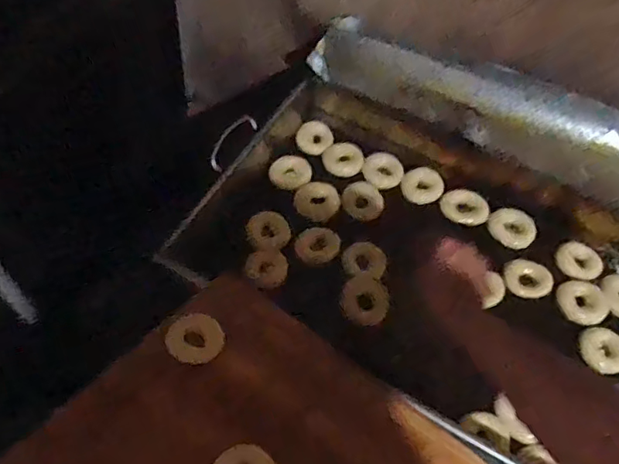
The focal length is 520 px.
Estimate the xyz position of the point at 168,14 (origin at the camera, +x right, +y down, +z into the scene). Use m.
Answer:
(-0.238, -0.367, 0.869)

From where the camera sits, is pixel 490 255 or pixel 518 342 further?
pixel 490 255

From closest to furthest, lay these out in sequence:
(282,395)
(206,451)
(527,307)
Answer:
(206,451), (282,395), (527,307)

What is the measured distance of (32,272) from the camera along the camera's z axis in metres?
0.760

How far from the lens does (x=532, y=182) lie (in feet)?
3.203

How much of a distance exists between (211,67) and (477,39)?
0.596 metres

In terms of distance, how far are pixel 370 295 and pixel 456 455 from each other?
257mm

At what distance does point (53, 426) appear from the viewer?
53.0 cm

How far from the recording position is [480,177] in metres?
0.997

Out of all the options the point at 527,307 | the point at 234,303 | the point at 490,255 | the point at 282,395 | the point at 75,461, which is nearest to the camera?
the point at 75,461

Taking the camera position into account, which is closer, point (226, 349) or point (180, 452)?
point (180, 452)

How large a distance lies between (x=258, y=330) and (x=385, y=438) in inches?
7.94

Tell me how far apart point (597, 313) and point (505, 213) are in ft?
0.728

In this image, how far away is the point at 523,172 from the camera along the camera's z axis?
0.970 meters

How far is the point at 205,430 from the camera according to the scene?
584 millimetres

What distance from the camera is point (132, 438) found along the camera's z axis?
544 mm

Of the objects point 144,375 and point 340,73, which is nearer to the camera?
point 144,375

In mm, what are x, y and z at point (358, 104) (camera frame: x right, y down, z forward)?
(92, -243, 1012)

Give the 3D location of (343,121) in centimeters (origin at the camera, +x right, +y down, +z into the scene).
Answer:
(6.5, -21.7, 104.1)

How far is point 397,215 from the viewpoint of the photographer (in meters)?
0.993

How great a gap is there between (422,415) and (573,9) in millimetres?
657

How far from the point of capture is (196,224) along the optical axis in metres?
0.900

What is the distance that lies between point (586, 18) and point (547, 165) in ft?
0.794
